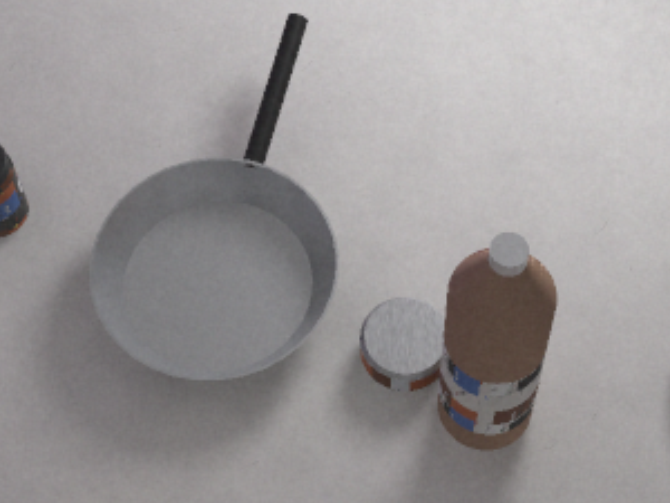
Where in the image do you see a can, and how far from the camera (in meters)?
(403, 343), 1.449 meters

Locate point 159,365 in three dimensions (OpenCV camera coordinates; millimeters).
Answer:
(-163, 106, 1445)

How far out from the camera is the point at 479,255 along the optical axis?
1232 millimetres

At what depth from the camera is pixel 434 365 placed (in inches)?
56.63

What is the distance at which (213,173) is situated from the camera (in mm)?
1543

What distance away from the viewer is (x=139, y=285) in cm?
151.8

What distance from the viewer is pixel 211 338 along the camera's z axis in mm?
1489

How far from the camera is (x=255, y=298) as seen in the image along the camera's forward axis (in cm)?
150.8

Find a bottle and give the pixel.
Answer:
[494, 343]

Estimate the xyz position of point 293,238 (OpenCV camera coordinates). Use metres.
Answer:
(-0.041, -0.013, 1.538)

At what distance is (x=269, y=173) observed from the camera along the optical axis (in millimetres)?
1531

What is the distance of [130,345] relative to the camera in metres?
1.46
